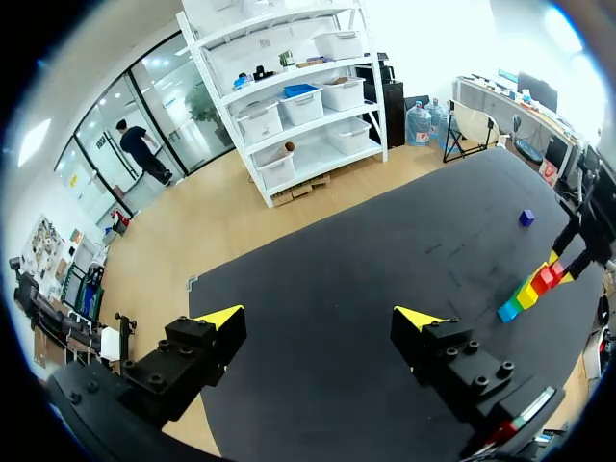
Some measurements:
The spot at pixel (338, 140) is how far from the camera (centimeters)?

153.4 centimeters

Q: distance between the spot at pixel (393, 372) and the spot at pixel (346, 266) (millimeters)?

211 millimeters

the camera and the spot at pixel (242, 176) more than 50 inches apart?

yes

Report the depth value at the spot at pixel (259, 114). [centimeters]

108.2 centimeters

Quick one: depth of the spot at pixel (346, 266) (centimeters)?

37.3 centimeters

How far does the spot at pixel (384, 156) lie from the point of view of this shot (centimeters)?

165.1 centimeters

